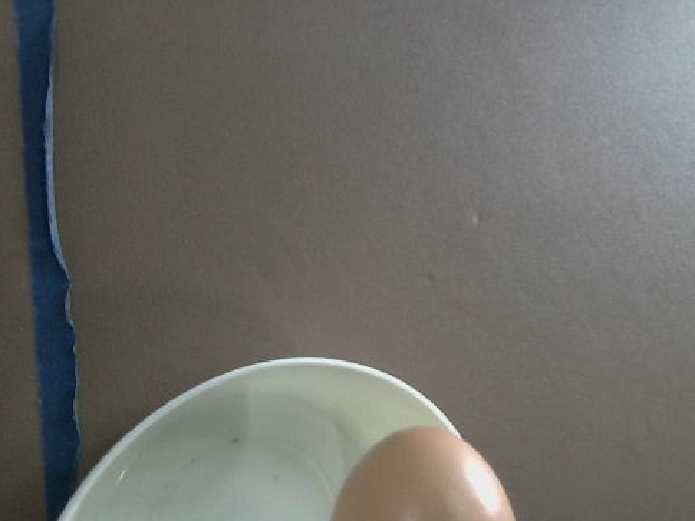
Q: Depth to the bowl at (x=185, y=481), please. Measure in centimeters.
A: 19.7
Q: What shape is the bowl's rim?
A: The bowl's rim is round.
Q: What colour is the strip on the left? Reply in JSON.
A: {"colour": "blue"}
Q: Determine whether the egg at (x=422, y=510) is positioned at a distance of less than 6 cm from the camera. Write 1 for yes and 0 for no.
A: 0
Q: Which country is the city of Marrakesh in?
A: Morocco
Q: The bowl at (x=185, y=481) to the egg at (x=422, y=510), how far? Measure in centimeters.
A: 8.4
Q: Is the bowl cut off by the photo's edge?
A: Yes, at the bottom.
